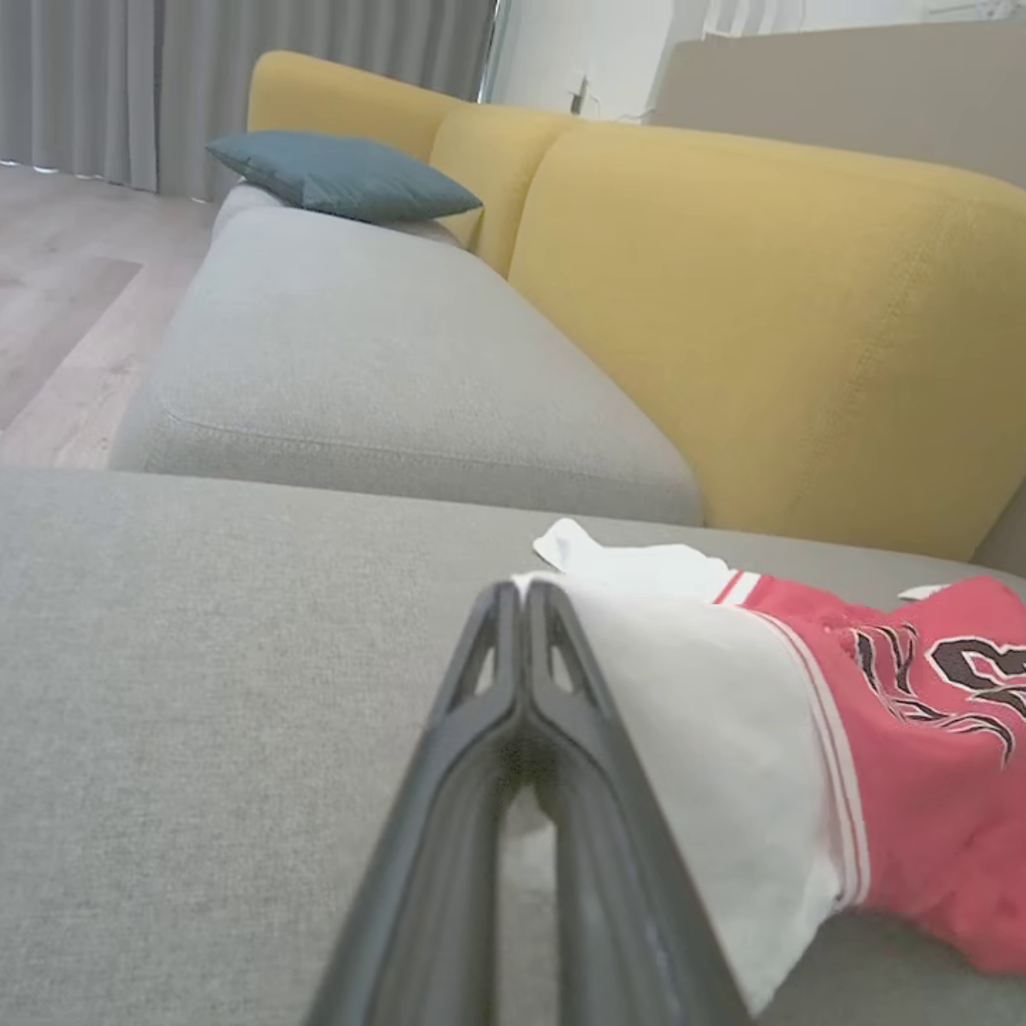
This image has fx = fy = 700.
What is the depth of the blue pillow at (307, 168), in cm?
164.1
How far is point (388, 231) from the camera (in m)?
1.44
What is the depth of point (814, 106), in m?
1.15
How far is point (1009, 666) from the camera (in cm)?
31.5
